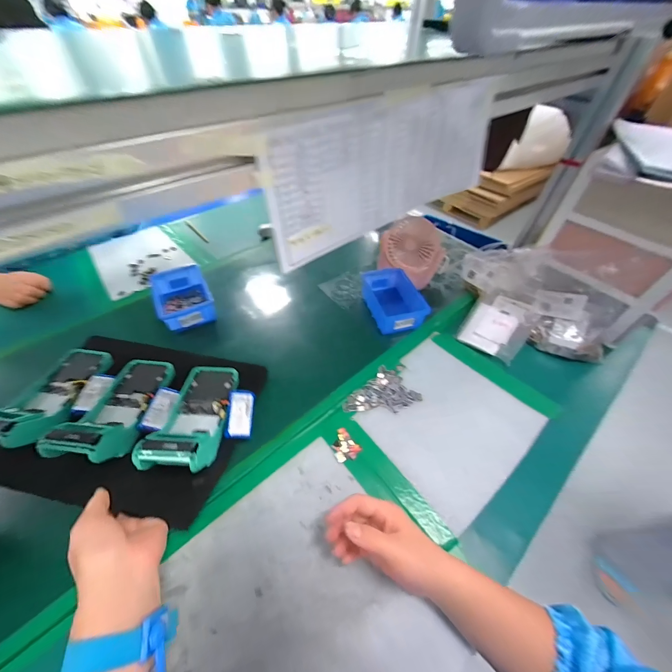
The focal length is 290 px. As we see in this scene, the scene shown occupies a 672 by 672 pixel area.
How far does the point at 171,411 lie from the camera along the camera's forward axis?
423mm

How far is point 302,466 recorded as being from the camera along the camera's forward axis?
1.360ft

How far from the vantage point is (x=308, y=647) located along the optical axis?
30.1cm

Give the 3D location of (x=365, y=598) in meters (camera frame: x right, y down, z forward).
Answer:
(0.034, 0.298, 0.323)

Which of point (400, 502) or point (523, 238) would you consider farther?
point (523, 238)

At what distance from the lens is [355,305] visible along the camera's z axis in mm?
617

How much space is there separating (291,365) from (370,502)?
0.368 meters

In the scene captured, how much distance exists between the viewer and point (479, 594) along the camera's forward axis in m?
0.285

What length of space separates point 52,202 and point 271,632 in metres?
0.421

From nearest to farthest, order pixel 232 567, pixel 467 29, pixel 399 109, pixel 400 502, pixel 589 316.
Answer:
pixel 467 29 → pixel 399 109 → pixel 232 567 → pixel 400 502 → pixel 589 316

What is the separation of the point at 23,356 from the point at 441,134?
0.810 m

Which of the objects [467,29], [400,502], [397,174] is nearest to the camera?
[467,29]

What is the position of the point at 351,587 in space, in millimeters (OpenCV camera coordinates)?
(18, 290, 329)

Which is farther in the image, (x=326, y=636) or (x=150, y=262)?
(x=150, y=262)

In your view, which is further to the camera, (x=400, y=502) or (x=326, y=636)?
(x=400, y=502)

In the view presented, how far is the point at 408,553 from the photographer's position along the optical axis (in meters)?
0.289

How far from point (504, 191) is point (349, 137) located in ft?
7.591

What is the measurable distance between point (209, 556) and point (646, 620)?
125.4cm

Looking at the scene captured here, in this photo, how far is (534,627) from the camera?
10.75 inches

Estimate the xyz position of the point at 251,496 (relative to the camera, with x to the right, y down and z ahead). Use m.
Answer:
(-0.111, 0.211, 0.376)

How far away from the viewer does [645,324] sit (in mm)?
579

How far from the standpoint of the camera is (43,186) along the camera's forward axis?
5.31 inches

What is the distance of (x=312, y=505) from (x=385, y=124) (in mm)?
440
